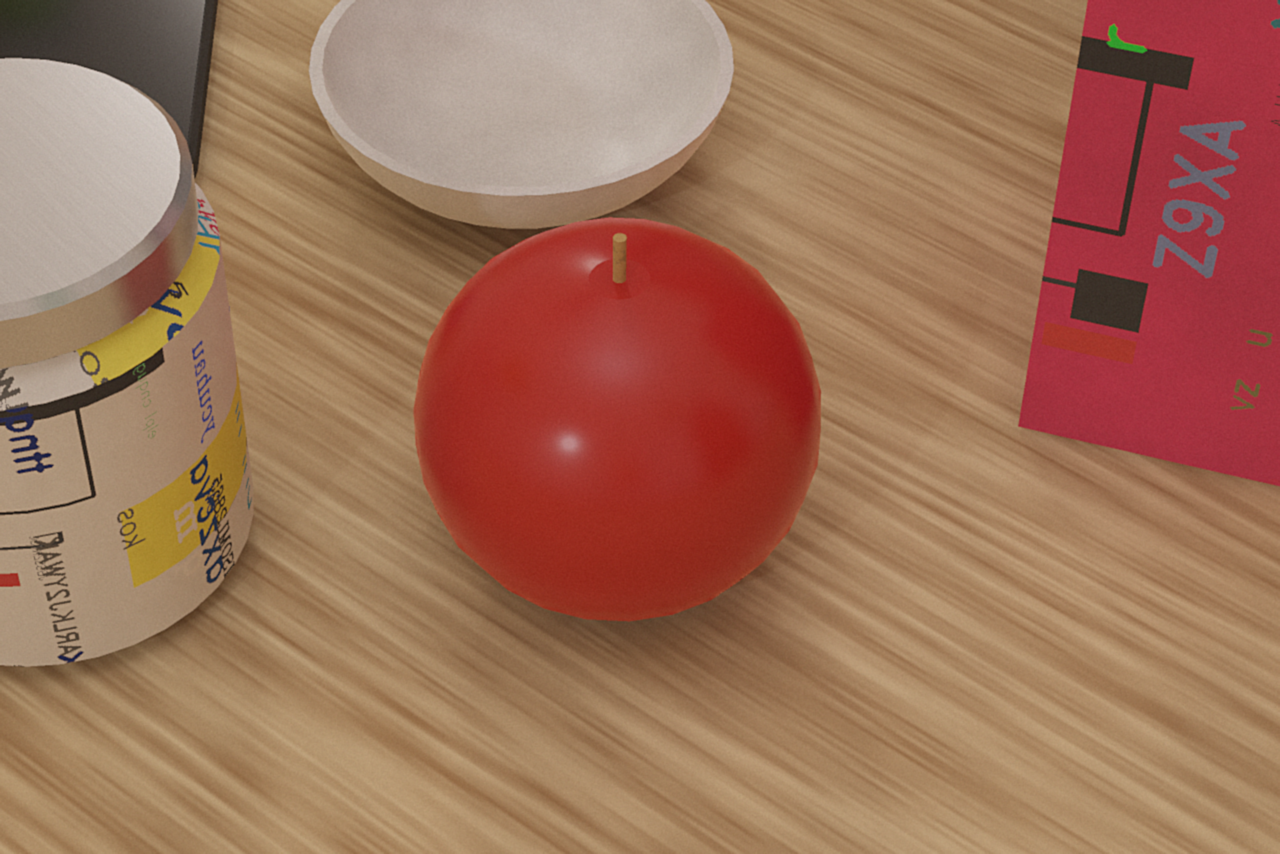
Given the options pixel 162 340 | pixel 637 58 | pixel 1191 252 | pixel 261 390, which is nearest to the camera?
pixel 162 340

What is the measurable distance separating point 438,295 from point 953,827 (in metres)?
0.18

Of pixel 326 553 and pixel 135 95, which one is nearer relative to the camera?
pixel 135 95

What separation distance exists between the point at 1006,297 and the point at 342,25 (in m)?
0.17

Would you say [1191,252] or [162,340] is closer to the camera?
[162,340]

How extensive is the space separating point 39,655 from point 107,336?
76 mm

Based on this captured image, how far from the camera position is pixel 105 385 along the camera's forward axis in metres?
0.47

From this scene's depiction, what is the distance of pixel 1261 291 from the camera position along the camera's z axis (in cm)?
52.1

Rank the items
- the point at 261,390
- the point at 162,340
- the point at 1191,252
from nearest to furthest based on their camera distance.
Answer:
the point at 162,340 → the point at 1191,252 → the point at 261,390

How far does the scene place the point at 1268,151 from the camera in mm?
498

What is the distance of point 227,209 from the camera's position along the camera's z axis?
0.62 meters

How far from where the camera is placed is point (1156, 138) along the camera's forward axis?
0.50 meters

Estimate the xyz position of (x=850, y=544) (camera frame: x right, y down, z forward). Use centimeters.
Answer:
(4.4, 2.5, 54.3)

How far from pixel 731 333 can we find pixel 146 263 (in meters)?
0.11

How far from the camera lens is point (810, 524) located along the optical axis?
0.55 meters

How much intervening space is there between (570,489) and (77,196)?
0.10 meters

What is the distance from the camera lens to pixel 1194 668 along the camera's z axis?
521 mm

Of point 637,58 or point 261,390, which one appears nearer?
point 261,390

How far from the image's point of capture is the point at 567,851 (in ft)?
1.60

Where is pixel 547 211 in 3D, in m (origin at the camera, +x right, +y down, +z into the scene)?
(-0.021, -0.048, 0.583)

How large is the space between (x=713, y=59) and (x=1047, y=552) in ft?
0.50

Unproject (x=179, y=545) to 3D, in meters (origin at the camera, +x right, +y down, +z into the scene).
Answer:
(-0.089, 0.023, 0.506)

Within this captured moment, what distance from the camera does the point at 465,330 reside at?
0.49 m
